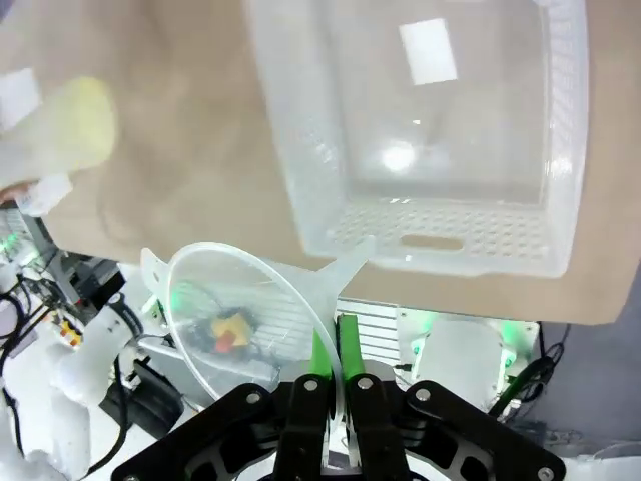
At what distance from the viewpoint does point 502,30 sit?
0.699 feet

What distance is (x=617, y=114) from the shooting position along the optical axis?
0.201 meters

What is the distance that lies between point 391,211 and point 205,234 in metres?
0.274

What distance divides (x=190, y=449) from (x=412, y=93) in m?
0.285

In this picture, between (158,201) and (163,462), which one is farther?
(158,201)

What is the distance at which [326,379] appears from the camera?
0.106 m

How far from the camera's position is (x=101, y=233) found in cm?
63.6

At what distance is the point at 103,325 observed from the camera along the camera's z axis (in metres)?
0.772

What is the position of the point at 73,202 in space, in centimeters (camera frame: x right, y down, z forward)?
(-51.9, -9.3, 63.0)

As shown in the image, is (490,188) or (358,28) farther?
(490,188)

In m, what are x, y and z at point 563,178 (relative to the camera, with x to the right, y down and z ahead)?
(0.170, -0.048, 0.214)

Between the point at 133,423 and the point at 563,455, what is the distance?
323.7 centimetres

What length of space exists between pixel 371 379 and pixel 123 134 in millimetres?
497

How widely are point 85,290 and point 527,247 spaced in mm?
2039

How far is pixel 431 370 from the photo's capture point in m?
0.508

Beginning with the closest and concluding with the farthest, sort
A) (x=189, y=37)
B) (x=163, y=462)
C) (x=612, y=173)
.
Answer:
1. (x=163, y=462)
2. (x=612, y=173)
3. (x=189, y=37)

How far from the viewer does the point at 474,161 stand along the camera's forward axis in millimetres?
282

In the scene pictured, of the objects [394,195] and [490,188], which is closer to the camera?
[490,188]

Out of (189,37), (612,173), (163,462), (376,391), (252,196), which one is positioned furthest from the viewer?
(252,196)

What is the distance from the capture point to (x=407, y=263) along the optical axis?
280 mm

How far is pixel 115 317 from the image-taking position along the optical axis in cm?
79.6

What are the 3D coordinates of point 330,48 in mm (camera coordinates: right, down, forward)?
(7, -171, 279)

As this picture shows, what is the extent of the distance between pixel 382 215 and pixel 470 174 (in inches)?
3.57
